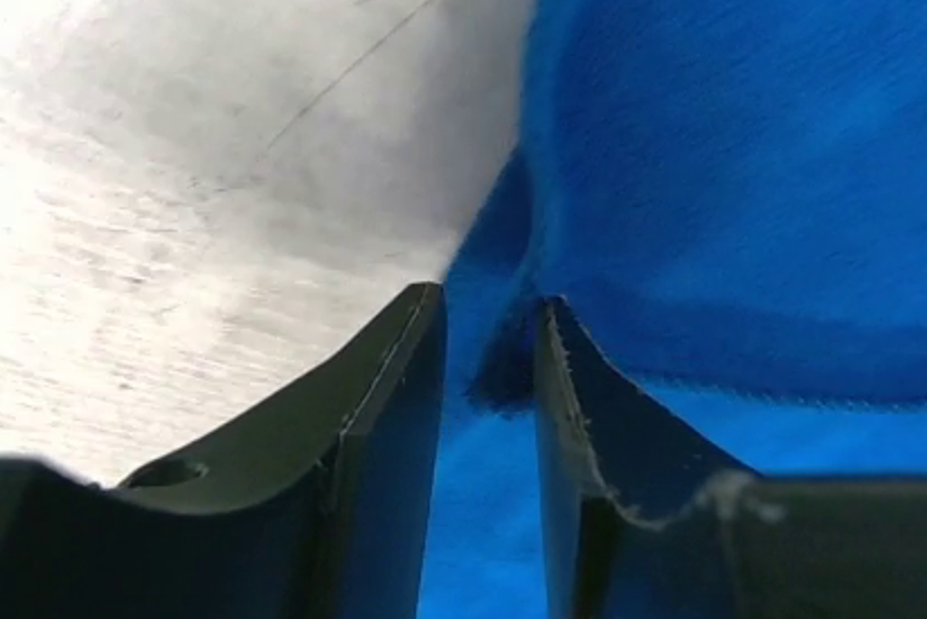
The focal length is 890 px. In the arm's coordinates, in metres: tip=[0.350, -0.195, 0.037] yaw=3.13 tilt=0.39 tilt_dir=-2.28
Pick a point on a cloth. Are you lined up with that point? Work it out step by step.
Cloth: at (871, 169)
Where the gripper would land: (462, 241)
Gap right in the picture ≈ 0.079 m
Gap up in the picture ≈ 0.009 m
Picture right, in the arm's axes = (cos(yaw), sin(yaw)) = (cos(3.13), sin(3.13)) = (-1.000, 0.012)
Picture up, in the arm's axes = (-sin(yaw), cos(yaw)) = (-0.012, -1.000)
Move = gap right · picture right + gap up · picture up = 0.079 · (-1.000, 0.012) + 0.009 · (-0.012, -1.000) = (-0.079, -0.008) m
Goal = tip + move = (0.350, -0.195) + (-0.079, -0.008) = (0.271, -0.203) m
Distance to move = √((-0.079)² + (-0.008)²) = 0.079 m
Lined up (within 0.02 m)? 0.079 ≥ 0.02, so no
